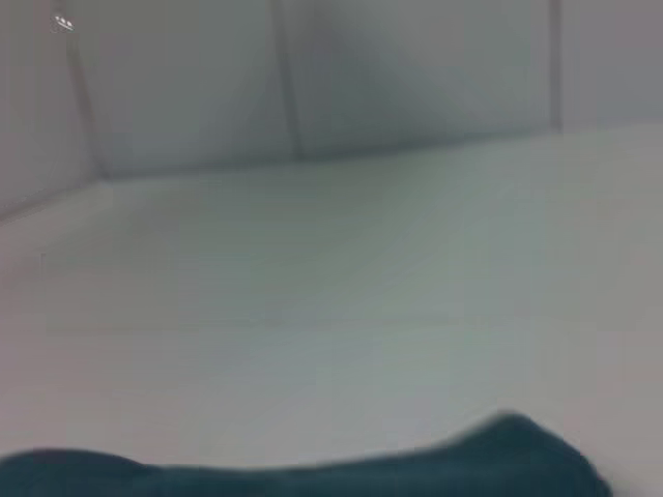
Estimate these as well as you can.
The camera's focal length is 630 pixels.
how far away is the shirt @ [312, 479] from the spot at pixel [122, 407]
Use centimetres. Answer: 13.7 cm
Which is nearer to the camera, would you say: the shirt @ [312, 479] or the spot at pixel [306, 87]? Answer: The shirt @ [312, 479]
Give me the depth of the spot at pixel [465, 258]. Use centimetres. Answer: 46.8 cm
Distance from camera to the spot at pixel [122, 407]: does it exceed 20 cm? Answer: Yes
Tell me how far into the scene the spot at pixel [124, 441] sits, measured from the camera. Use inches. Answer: 12.2 in
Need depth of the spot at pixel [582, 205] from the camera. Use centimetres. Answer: 54.1 cm
